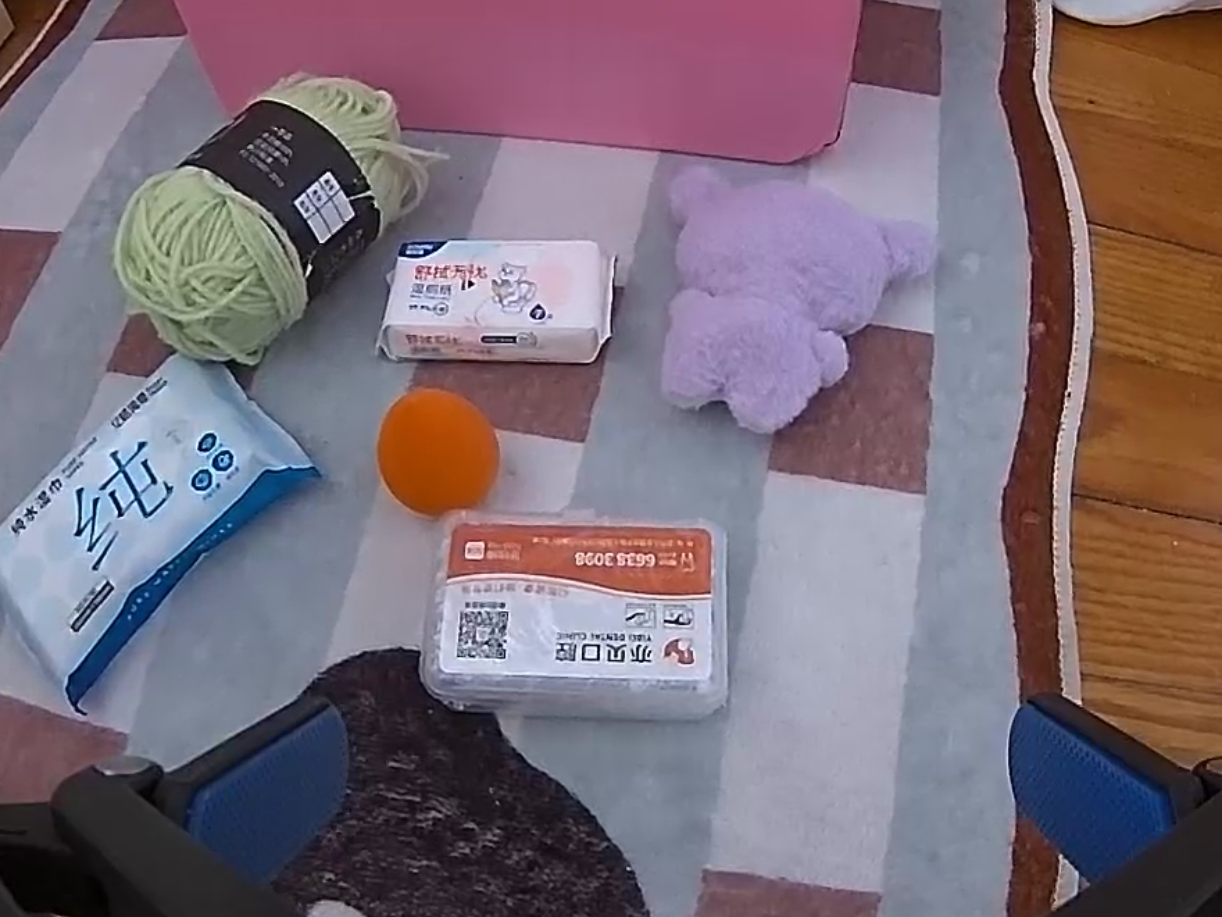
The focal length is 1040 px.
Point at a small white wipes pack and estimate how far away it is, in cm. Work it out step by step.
Pixel: (495, 302)
Edge pixels: (386, 298), (612, 303)
Size in the image = √((612 - 386)² + (303 - 298)²) = 226 px
True size ≈ 8.3 cm
Depth = focal length × true size / size in the image = 1040 × 8.3 / 226 = 38.2 cm
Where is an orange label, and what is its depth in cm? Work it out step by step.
Pixel: (583, 612)
Edge pixels: (428, 610), (724, 625)
Size in the image = √((724 - 428)² + (625 - 610)²) = 296 px
True size ≈ 8.8 cm
Depth = focal length × true size / size in the image = 1040 × 8.8 / 296 = 30.9 cm
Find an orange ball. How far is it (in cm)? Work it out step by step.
Pixel: (438, 450)
Edge pixels: (377, 452), (500, 452)
Size in the image = 500 - 377 = 123 px
True size ≈ 4.0 cm
Depth = focal length × true size / size in the image = 1040 × 4.0 / 123 = 33.8 cm
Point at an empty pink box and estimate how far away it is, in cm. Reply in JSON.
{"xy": [525, 14], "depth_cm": 36.1}
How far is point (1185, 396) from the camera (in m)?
0.382
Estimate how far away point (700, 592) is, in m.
0.302
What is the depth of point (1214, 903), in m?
0.067
